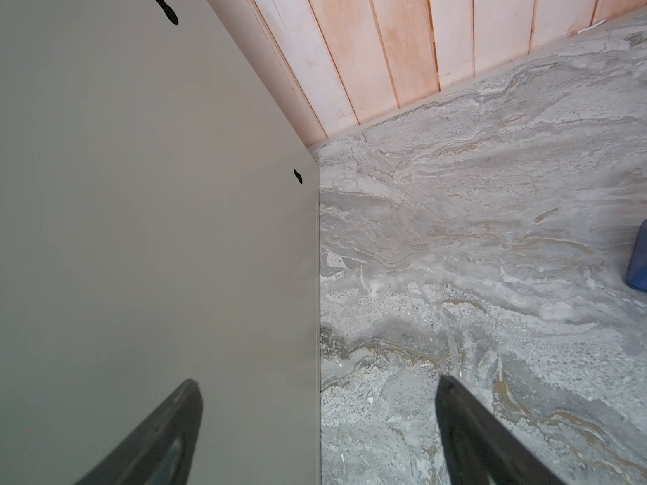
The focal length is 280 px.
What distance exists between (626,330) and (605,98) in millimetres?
239

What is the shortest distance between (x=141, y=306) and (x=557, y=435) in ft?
1.039

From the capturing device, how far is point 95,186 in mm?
144

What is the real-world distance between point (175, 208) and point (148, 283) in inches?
2.09

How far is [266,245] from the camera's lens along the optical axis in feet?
0.925

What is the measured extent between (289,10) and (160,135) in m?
0.294

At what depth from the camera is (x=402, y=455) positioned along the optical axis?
265 mm

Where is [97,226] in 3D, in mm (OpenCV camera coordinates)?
(-120, -8, 141)

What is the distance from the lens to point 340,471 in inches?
11.04

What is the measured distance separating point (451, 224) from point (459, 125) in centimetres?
14.6

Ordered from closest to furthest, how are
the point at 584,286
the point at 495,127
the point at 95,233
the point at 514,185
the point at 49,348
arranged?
the point at 49,348 < the point at 95,233 < the point at 584,286 < the point at 514,185 < the point at 495,127

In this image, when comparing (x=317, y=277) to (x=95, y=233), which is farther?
(x=317, y=277)

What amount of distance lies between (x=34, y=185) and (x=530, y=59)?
0.531 metres

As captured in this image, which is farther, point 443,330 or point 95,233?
point 443,330

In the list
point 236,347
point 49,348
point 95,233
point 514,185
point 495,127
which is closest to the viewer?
point 49,348

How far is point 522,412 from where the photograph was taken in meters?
0.242

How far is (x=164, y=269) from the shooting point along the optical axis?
0.172 metres

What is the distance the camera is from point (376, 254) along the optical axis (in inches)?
14.24

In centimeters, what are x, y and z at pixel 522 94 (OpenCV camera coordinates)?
(25.6, -18.0, 36.4)

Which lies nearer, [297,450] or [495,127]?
[297,450]

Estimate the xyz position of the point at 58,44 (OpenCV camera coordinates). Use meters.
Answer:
(-0.143, -0.100, 0.141)

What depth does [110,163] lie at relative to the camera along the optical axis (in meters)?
0.154

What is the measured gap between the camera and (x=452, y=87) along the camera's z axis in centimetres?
43.1
